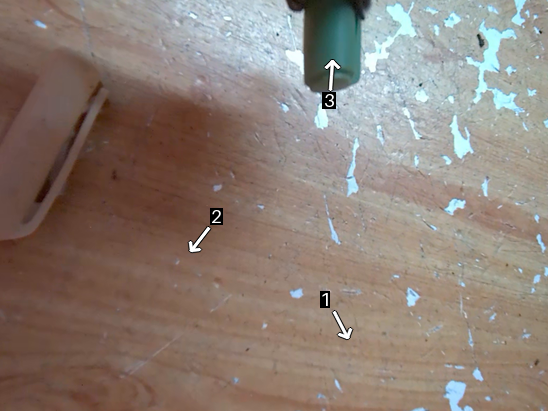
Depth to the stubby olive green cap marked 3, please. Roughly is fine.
I'd estimate 3 inches.

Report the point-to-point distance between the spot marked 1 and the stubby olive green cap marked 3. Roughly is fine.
About 4 inches, straight-line.

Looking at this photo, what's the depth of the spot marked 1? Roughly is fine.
5 inches or so.

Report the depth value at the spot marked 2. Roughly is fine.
Estimated at 5 inches.

